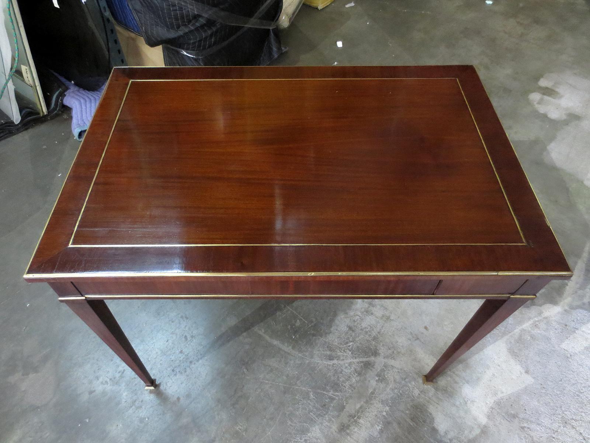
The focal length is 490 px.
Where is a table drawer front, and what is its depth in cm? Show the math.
Location: (259, 285)
Edges: (76, 285), (436, 285)
Span in pixels = 436 - 76 = 360 px
Real span ≈ 61.5 cm
Distance = focal length · real span / span in pixels = 490 · 61.5 / 360 = 83.7 cm
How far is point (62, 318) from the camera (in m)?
1.269
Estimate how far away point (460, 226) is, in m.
0.872
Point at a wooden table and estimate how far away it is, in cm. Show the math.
Location: (297, 198)
Edges: (61, 198), (536, 202)
Span in pixels = √((536 - 61)² + (202 - 198)²) = 475 px
Real span ≈ 88.4 cm
Distance = focal length · real span / span in pixels = 490 · 88.4 / 475 = 91.2 cm
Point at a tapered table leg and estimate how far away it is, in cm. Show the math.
Location: (476, 330)
Edges: (422, 380), (533, 295)
Span in pixels = √((533 - 422)² + (380 - 295)²) = 140 px
Real span ≈ 27.3 cm
Distance = focal length · real span / span in pixels = 490 · 27.3 / 140 = 95.5 cm
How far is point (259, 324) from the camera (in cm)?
126.2
